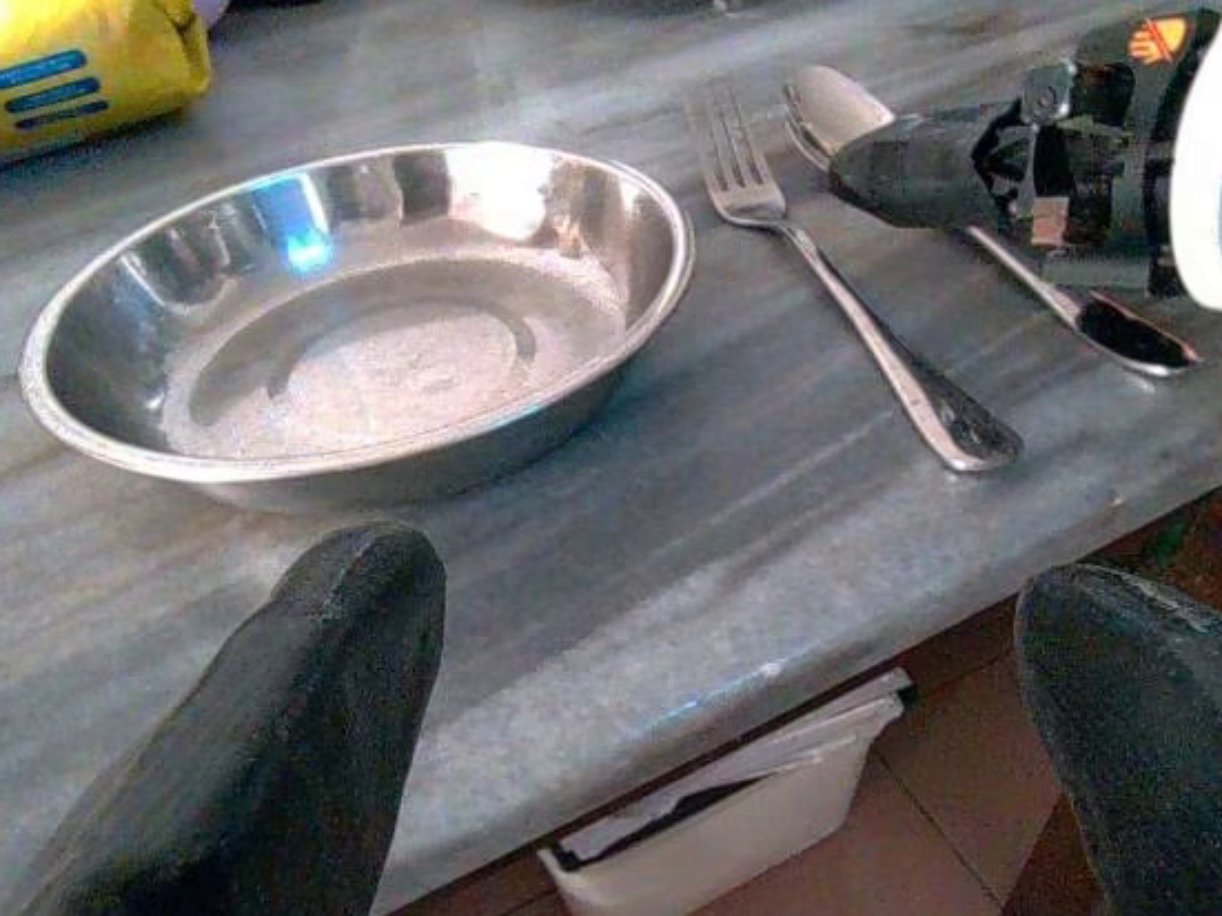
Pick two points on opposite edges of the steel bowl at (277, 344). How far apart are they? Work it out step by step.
True size ≈ 15.4 cm
Edge pixels: (22, 387), (689, 275)
Size in the image = √((689 − 22)² + (387 − 275)²) = 676 px
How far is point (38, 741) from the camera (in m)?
0.171
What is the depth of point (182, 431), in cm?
22.4
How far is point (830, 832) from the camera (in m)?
0.893
